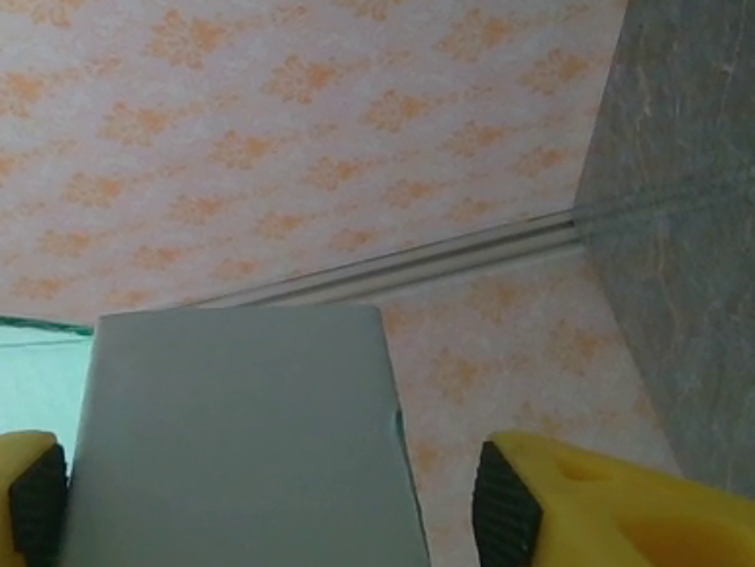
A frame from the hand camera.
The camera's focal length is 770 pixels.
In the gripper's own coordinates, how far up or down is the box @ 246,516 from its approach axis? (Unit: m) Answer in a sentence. The TCP, moving up or down in the tool frame to center on the box @ 246,516, needs to go 0.003 metres down.
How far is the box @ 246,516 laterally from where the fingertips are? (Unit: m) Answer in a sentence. Seen from the wrist camera, the box @ 246,516 is offset from the fingertips by 0.003 metres left.
